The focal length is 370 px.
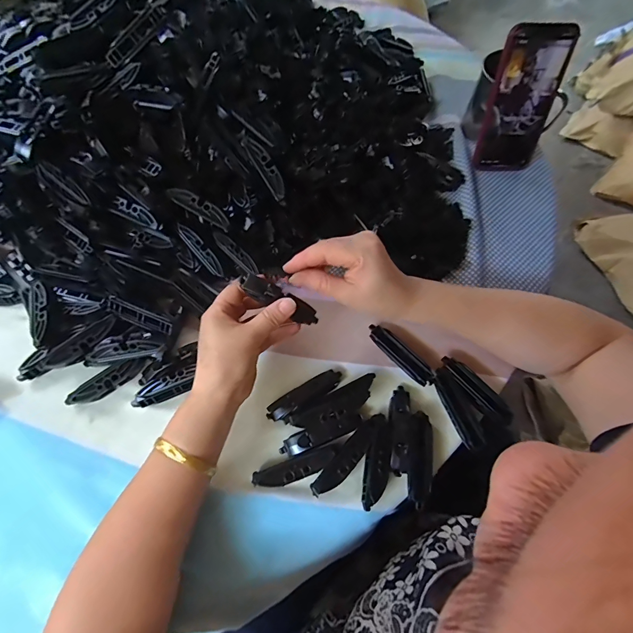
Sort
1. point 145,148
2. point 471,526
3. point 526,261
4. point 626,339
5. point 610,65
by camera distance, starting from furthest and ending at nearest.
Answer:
point 610,65
point 526,261
point 145,148
point 626,339
point 471,526

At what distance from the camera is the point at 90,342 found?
1.184 feet

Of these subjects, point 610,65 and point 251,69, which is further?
point 610,65

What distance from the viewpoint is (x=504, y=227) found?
0.462 m

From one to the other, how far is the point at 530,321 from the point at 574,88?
2.458 m

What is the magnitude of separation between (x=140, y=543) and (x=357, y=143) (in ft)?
1.387

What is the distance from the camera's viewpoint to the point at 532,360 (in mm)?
362

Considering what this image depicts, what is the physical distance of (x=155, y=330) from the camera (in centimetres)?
36.5

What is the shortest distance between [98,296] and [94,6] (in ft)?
1.099

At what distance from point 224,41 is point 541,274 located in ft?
1.479

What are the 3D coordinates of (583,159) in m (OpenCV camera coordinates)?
(1.320, -0.778, 1.810)

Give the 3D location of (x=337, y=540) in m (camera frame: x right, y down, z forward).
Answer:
(0.019, 0.199, 0.324)

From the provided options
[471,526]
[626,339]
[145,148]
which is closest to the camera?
[471,526]

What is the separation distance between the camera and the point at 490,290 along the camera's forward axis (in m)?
0.354

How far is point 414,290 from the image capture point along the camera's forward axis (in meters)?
0.331

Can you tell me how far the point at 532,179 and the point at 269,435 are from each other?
48.5cm

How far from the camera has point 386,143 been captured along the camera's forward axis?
1.437ft

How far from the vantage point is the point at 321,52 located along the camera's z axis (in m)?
0.436

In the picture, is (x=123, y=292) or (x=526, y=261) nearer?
(x=123, y=292)

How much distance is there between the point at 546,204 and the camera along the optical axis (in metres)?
0.488

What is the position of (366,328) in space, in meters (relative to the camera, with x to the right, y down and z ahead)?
(0.053, 0.013, 0.387)

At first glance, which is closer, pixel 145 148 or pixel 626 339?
pixel 626 339

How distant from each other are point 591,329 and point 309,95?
1.242 feet
